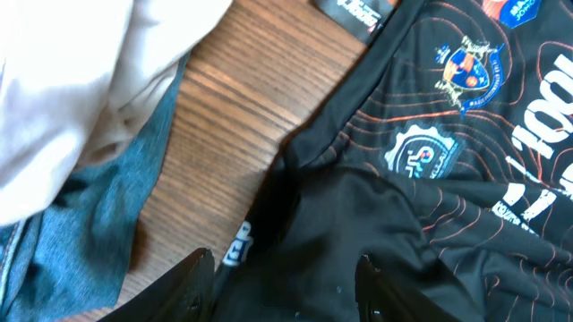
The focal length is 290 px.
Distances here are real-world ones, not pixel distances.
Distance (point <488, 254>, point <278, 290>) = 5 inches
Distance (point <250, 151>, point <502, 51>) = 7 inches
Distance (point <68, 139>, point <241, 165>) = 4 inches
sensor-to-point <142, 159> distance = 6 inches
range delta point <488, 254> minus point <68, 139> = 4 inches
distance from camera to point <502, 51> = 7 inches
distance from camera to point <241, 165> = 6 inches
